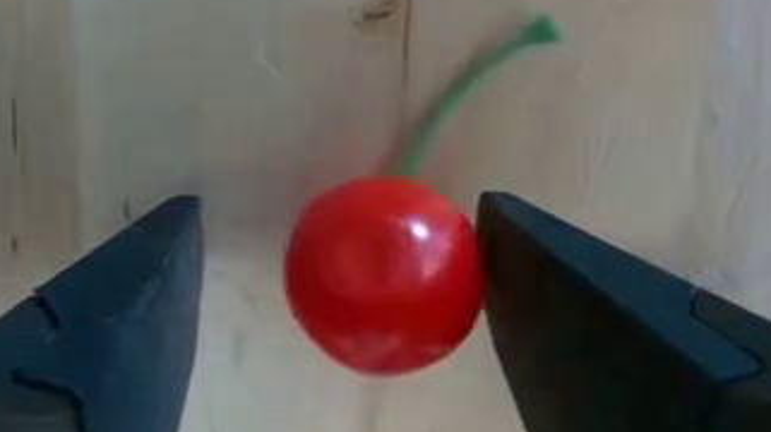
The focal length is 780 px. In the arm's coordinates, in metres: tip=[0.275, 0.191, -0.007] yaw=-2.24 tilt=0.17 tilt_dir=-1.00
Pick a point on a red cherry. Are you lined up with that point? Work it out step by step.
Red cherry: at (383, 272)
Going straight down, the gripper lands at: (357, 239)
Offset right in the picture ≈ 0.000 m
Offset up in the picture ≈ 0.001 m
Picture right, in the arm's axes = (cos(yaw), sin(yaw)) = (cos(-2.24), sin(-2.24)) = (-0.620, -0.784)
Picture up, in the arm's axes = (-sin(yaw), cos(yaw)) = (0.784, -0.620)
Move = offset right * picture right + offset up * picture up = 0.000 * (-0.620, -0.784) + 0.001 * (0.784, -0.620) = (0.001, -0.001) m
Goal = tip + move = (0.275, 0.191) + (0.001, -0.001) = (0.276, 0.190) m
Distance to move = sqrt(0.001^2 + (-0.001)^2) = 0.001 m
Lined up (within 0.02 m)? 0.001 < 0.02, so yes
